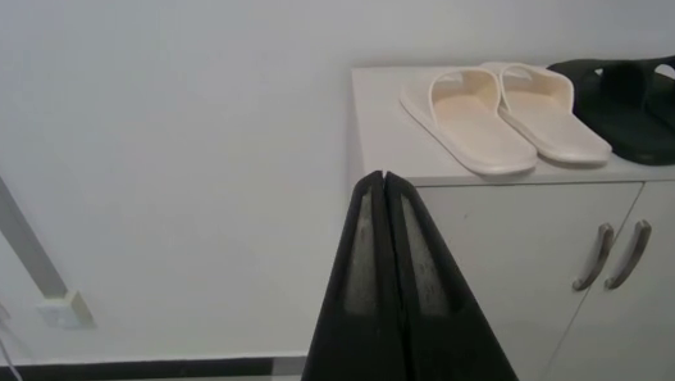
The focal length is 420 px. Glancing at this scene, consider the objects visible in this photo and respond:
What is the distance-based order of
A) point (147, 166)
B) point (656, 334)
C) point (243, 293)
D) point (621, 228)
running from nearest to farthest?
point (621, 228)
point (656, 334)
point (147, 166)
point (243, 293)

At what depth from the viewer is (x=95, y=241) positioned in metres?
0.707

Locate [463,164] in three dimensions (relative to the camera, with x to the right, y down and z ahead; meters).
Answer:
(0.106, -0.022, 0.352)

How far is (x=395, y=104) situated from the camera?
458 millimetres

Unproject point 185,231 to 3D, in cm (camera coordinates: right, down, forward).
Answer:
(-25.8, 7.0, 70.5)

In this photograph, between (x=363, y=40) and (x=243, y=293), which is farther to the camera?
(x=243, y=293)

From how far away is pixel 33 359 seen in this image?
87.9cm

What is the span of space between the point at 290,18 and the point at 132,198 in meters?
0.374

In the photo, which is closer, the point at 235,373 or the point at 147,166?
the point at 147,166

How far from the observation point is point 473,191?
35.1 centimetres

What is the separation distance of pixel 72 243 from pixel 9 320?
0.885ft

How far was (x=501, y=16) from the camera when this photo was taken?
0.546m

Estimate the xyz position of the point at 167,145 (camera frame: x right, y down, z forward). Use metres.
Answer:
(-0.251, -0.065, 0.617)

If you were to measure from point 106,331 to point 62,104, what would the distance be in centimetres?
49.3

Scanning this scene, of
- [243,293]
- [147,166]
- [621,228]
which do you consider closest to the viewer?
[621,228]

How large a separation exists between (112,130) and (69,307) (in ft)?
1.251

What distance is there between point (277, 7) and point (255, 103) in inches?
5.14

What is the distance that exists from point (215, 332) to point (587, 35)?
2.761 feet

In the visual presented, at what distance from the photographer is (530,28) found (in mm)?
557

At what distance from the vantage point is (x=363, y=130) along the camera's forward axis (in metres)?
0.405

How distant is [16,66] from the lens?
547 mm

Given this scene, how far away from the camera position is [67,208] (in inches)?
26.29
